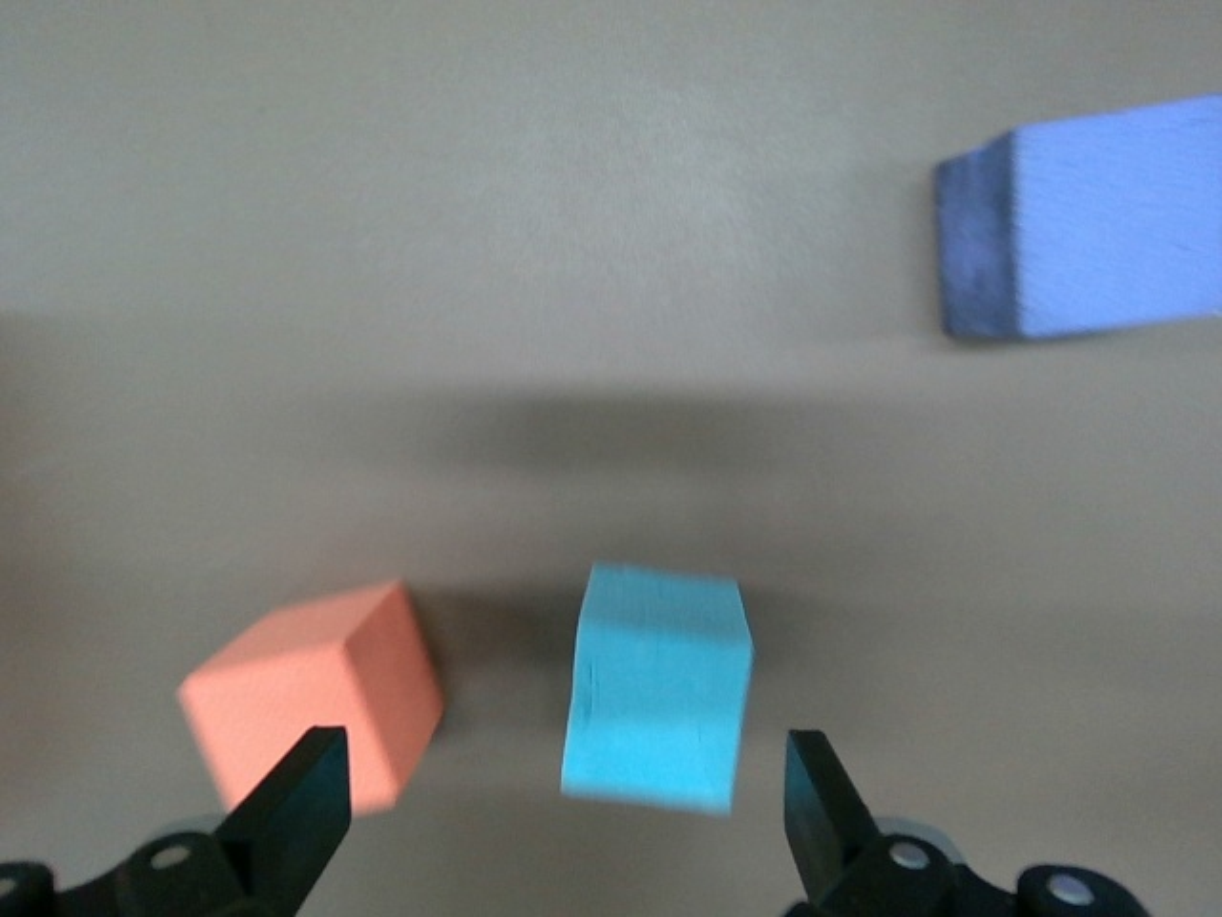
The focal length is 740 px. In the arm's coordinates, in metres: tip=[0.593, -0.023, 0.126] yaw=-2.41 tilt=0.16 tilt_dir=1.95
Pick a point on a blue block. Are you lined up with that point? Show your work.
Blue block: at (1079, 224)
Where the gripper would land: (608, 544)
Gap right in the image ≈ 0.140 m
Gap up in the image ≈ 0.114 m
Image right, in the arm's axes = (cos(yaw), sin(yaw)) = (cos(-2.41), sin(-2.41)) = (-0.744, -0.668)
Image up, in the arm's axes = (-sin(yaw), cos(yaw)) = (0.668, -0.744)
Move = gap right × image right + gap up × image up = 0.140 × (-0.744, -0.668) + 0.114 × (0.668, -0.744) = (-0.028, -0.178) m
New position = tip + move = (0.593, -0.023) + (-0.028, -0.178) = (0.565, -0.201) m
Distance to move = √((-0.028)² + (-0.178)²) = 0.180 m
Lined up (within 0.02 m)? 0.180 ≥ 0.02, so no
